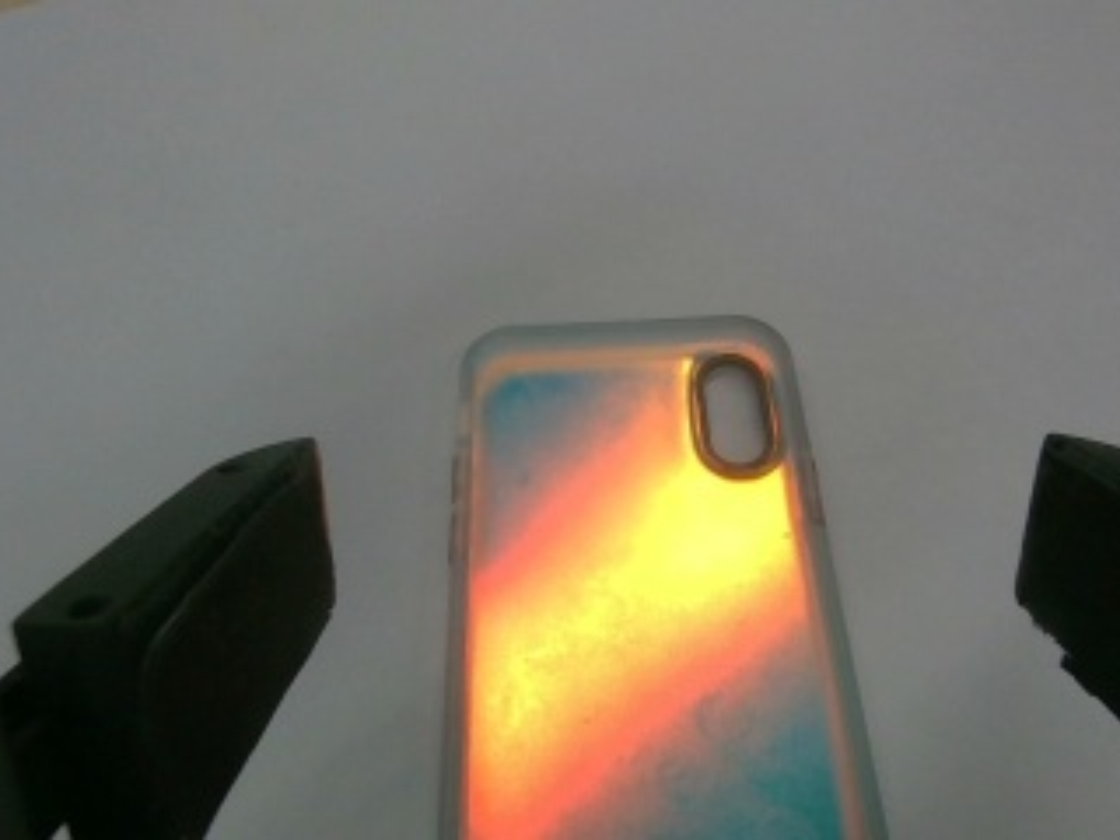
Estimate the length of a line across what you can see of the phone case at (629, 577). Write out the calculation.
Actual span: about 8.0 cm
Edges: (453, 577), (834, 577)
Span in pixels = 834 - 453 = 381 px
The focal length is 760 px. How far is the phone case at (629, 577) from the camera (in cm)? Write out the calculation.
Distance = focal length * actual span / span in pixels = 760 * 8.0 / 381 = 16.0 cm
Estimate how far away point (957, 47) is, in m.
0.25
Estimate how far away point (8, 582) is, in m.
0.16
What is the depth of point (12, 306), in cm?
19.1
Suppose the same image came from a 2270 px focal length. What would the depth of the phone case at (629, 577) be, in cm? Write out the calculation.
Distance = focal length * actual span / span in pixels = 2270 * 8.0 / 381 = 47.7 cm
